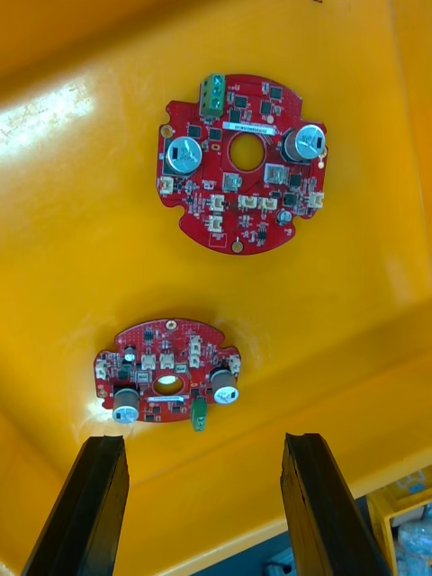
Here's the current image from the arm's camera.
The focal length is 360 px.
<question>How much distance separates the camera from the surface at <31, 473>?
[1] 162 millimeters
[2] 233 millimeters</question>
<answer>[2] 233 millimeters</answer>
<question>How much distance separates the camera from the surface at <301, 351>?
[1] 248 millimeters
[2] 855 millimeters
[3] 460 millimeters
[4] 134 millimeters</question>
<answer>[1] 248 millimeters</answer>
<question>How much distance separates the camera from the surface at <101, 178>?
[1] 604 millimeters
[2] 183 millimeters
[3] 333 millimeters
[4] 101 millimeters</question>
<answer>[2] 183 millimeters</answer>
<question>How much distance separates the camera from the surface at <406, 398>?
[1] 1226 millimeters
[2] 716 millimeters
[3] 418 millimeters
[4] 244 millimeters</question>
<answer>[4] 244 millimeters</answer>
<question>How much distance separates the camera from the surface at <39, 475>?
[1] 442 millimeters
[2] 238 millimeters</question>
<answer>[2] 238 millimeters</answer>
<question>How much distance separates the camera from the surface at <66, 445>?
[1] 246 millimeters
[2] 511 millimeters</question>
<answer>[1] 246 millimeters</answer>
